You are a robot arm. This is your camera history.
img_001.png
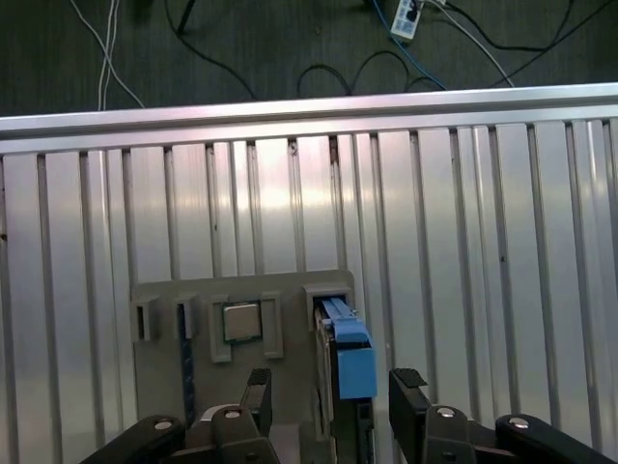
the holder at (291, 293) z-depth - 35.8 cm
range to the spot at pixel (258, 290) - 35.7 cm
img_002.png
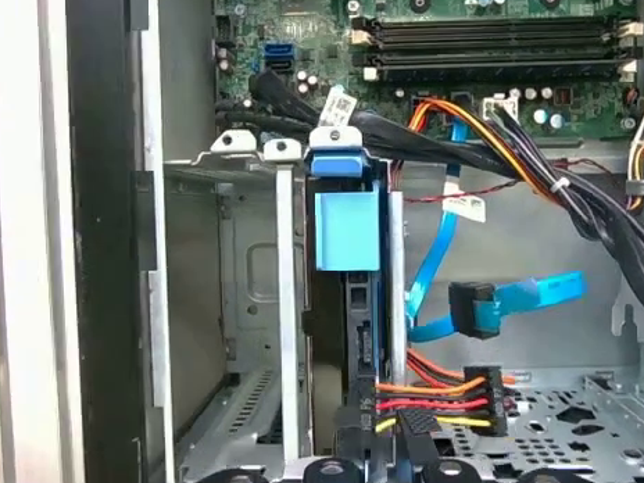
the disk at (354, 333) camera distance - 19.0 cm
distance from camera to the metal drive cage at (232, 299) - 34.6 cm
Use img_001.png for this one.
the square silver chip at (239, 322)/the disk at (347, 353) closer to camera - the disk
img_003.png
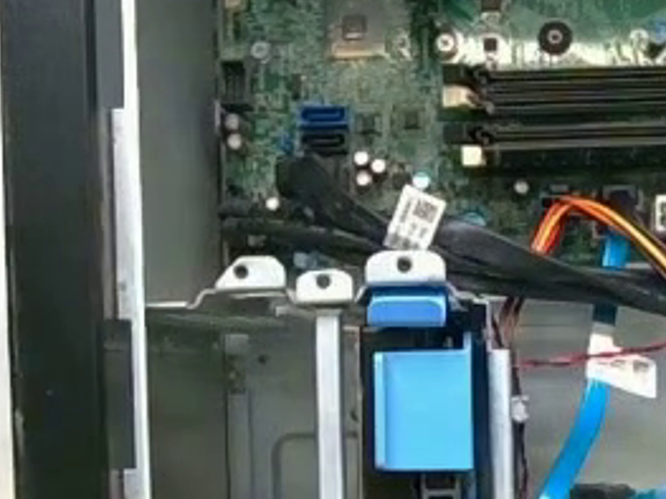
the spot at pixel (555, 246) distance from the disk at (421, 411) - 12.0 cm
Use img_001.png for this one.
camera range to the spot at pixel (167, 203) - 36.9 cm
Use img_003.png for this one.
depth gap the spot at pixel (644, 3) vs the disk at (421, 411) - 14.4 cm
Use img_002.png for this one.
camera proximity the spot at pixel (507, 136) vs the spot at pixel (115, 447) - the spot at pixel (115, 447)
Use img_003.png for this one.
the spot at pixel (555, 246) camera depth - 31.8 cm
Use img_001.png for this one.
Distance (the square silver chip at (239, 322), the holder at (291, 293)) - 5.3 cm
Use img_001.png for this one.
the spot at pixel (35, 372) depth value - 35.6 cm
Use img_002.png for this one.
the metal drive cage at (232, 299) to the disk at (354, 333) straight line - 17.0 cm
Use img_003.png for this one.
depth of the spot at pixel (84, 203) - 21.6 cm
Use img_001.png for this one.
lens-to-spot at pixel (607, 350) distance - 37.8 cm
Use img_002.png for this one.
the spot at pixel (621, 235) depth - 23.7 cm
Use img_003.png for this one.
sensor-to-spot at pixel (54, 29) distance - 22.1 cm
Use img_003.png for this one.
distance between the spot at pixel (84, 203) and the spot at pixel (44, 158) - 1.3 cm
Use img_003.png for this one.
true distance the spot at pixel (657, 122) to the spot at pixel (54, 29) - 21.1 cm
